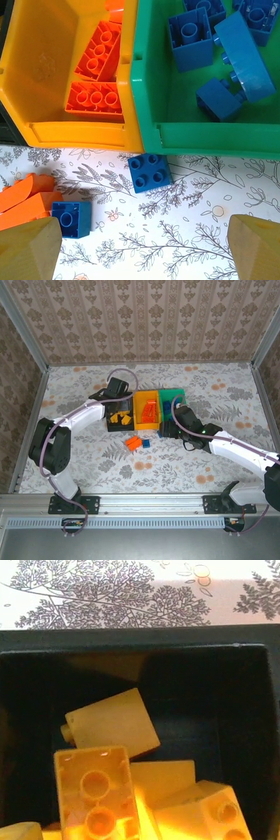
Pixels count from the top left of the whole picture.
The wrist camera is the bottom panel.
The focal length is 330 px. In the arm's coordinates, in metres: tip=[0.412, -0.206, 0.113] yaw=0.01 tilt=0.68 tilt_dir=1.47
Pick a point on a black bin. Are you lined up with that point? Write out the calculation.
Black bin: at (125, 638)
Where the gripper would land if lowered vertically: (149, 820)
Error right in the picture: about -0.010 m
Error up in the picture: about 0.069 m
Picture right, in the arm's axes = (cos(yaw), sin(yaw)) = (cos(0.01), sin(0.01)) = (1.000, 0.010)
Picture up, in the arm's axes = (-sin(yaw), cos(yaw)) = (-0.010, 1.000)
Move = error right * picture right + error up * picture up = -0.010 * (1.000, 0.010) + 0.069 * (-0.010, 1.000) = (-0.011, 0.069) m
New position = tip + move = (0.412, -0.206) + (-0.011, 0.069) = (0.401, -0.137) m
Distance to move = sqrt((-0.011)^2 + 0.069^2) = 0.070 m
Lined up (within 0.02 m)? 0.070 >= 0.02, so no
